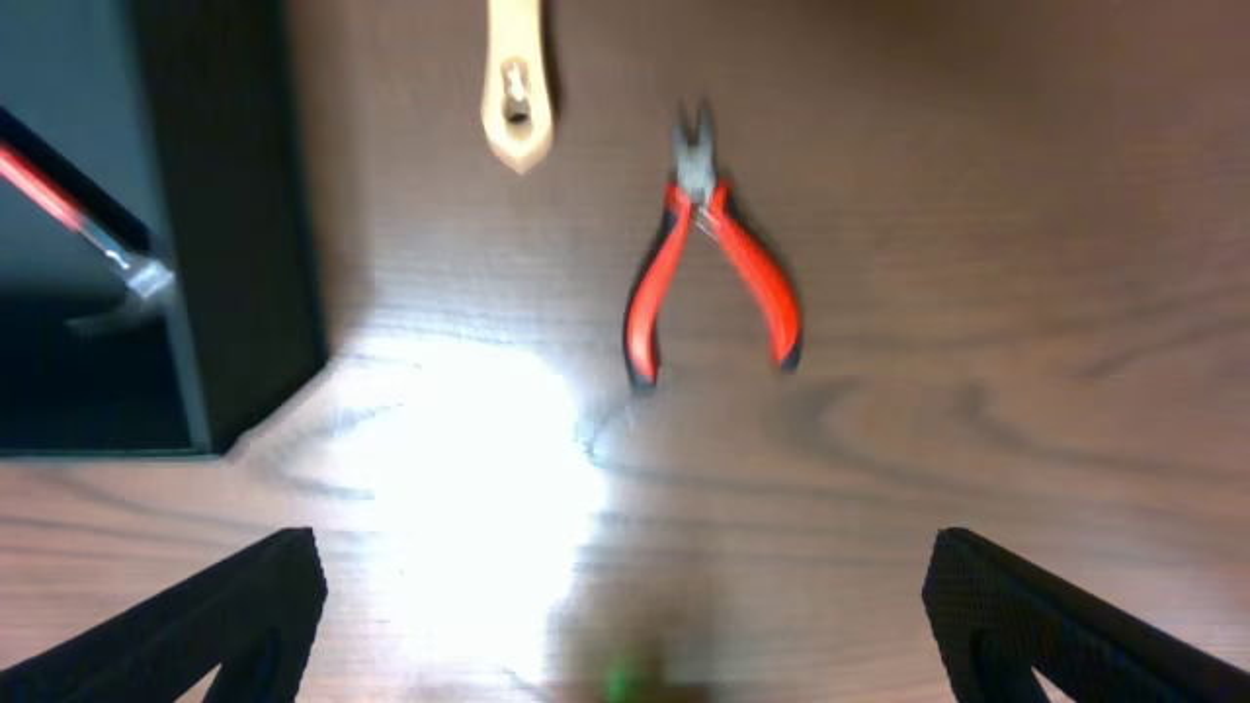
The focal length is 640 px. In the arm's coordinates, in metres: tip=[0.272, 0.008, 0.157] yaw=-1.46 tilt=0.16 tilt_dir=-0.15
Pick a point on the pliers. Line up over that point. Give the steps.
Pliers: pixel (696, 198)
Spot straight below the gripper: (603, 321)
Offset right in the picture ≈ 0.035 m
Offset up in the picture ≈ 0.049 m
Picture right, in the arm's axes = (cos(yaw), sin(yaw)) = (cos(-1.46), sin(-1.46)) = (0.111, -0.994)
Picture up, in the arm's axes = (-sin(yaw), cos(yaw)) = (0.994, 0.111)
Move = offset right × picture right + offset up × picture up = 0.035 × (0.111, -0.994) + 0.049 × (0.994, 0.111) = (0.053, -0.029) m
New position = tip + move = (0.272, 0.008) + (0.053, -0.029) = (0.325, -0.021) m
Distance to move = √(0.053² + (-0.029)²) = 0.060 m
Lined up to begin with (within 0.02 m)? 0.060 ≥ 0.02, so no
